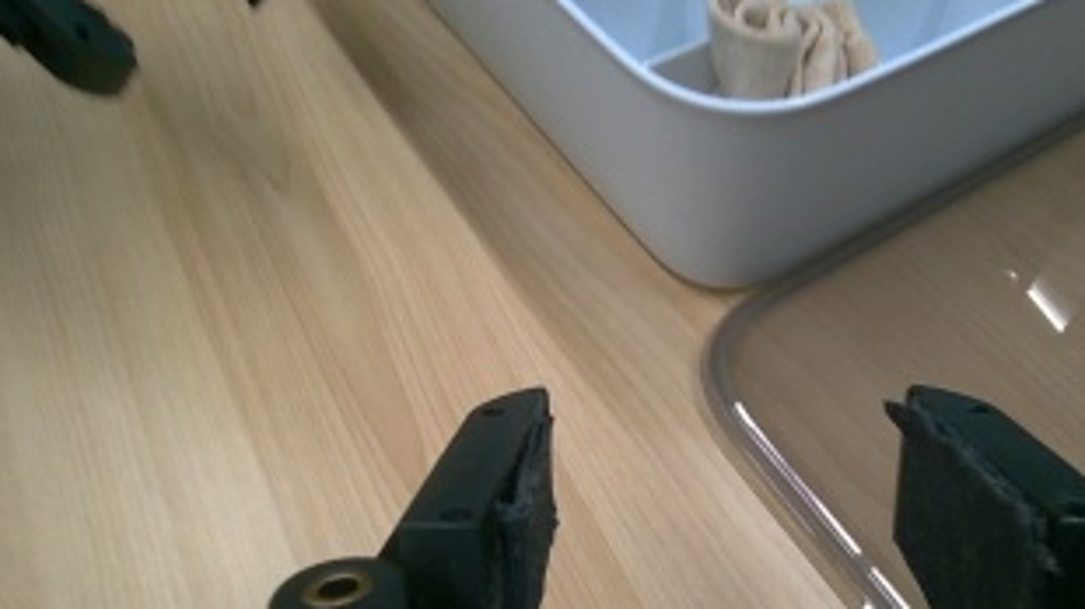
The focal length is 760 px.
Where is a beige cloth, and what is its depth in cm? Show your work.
Position in the image: (792, 50)
Endpoints: (712, 35), (866, 35)
Size in pixels = 866 - 712 = 154 px
Actual size ≈ 5.2 cm
Distance = focal length * actual size / size in pixels = 760 * 5.2 / 154 = 25.7 cm
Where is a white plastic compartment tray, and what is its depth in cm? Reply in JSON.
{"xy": [740, 183], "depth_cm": 20.8}
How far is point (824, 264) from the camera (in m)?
0.256
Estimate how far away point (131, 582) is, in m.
0.206
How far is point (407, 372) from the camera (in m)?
0.241
